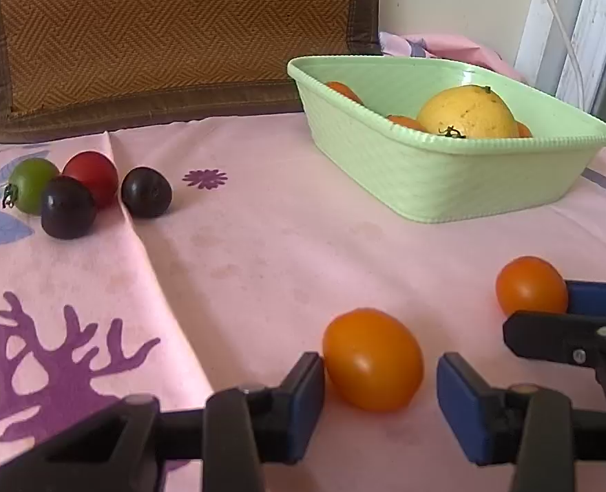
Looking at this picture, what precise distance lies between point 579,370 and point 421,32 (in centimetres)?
46.9

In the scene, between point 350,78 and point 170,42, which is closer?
point 350,78

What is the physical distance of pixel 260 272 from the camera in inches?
8.51

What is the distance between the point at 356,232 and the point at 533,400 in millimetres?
162

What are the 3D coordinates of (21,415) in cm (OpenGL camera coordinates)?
(-9.4, -5.4, -14.4)

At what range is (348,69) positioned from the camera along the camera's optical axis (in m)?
0.357

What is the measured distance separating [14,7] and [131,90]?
13.4 cm

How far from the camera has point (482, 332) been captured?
0.194 m

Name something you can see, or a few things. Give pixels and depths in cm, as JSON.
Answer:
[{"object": "green tomato", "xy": [32, 184], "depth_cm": 22.9}, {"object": "yellow-orange tomato", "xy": [374, 360], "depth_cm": 15.0}]

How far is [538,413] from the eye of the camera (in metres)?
0.086

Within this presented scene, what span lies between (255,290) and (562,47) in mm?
553

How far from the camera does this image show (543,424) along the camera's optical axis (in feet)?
0.263

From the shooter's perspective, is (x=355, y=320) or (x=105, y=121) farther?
(x=105, y=121)

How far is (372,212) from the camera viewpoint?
267 mm

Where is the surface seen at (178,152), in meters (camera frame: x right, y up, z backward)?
(-0.080, 0.058, -0.314)

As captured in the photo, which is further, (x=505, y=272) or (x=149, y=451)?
(x=505, y=272)

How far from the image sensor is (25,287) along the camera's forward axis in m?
0.195

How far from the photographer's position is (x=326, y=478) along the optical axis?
13.7cm
